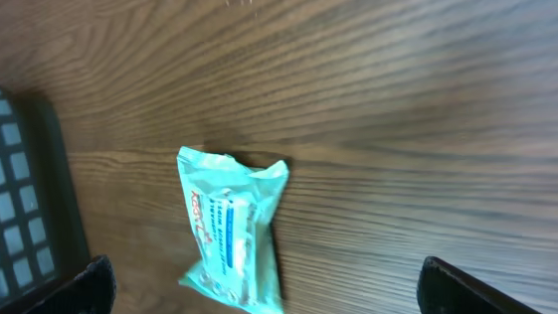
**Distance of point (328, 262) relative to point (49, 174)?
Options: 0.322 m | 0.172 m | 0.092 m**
0.322 m

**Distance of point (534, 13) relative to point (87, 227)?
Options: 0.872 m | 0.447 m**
0.447 m

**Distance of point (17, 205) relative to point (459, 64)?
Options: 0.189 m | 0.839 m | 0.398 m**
0.398 m

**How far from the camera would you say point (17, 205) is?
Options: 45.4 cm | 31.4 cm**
31.4 cm

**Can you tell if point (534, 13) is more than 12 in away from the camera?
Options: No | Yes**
No

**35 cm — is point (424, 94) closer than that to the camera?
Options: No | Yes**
Yes

